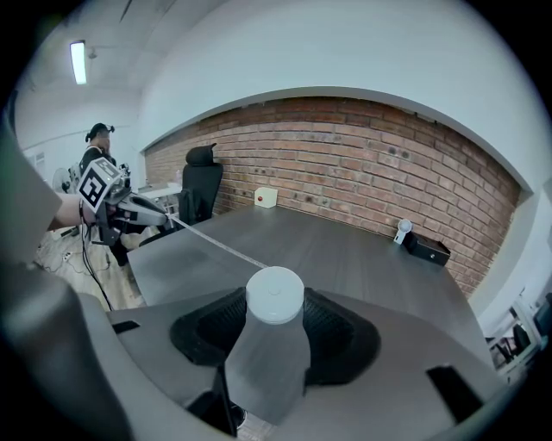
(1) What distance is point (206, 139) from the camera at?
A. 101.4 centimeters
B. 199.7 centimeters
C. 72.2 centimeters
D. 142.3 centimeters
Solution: A.
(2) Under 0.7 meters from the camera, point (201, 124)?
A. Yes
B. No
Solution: B.
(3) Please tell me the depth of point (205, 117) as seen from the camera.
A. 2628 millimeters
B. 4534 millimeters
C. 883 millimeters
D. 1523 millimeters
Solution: C.
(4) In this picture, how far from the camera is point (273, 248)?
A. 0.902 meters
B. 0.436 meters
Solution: B.
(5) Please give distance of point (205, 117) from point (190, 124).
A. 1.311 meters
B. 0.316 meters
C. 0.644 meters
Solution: B.
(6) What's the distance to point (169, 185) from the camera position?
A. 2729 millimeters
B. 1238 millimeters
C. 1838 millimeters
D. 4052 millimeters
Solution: B.
